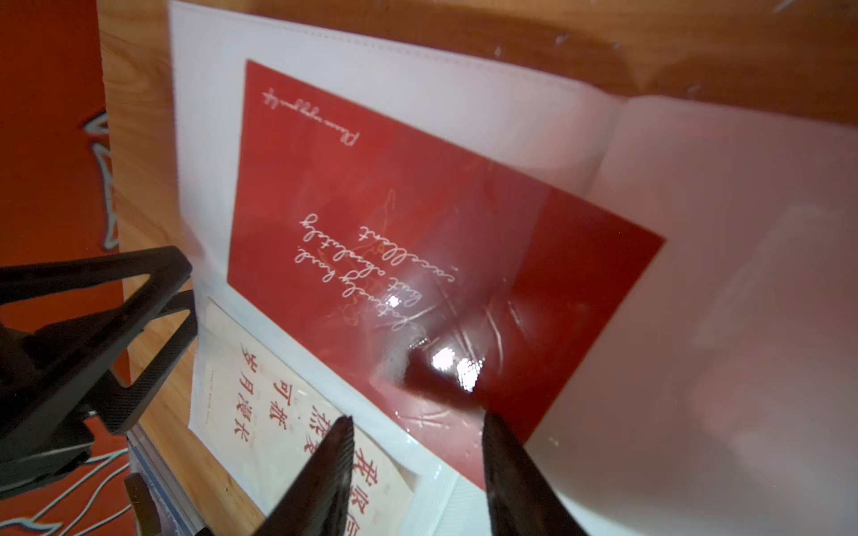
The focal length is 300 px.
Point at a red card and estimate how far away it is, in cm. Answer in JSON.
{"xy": [448, 278], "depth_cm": 10.0}
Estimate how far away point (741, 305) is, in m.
0.070
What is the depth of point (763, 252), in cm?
6.7
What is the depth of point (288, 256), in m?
0.133
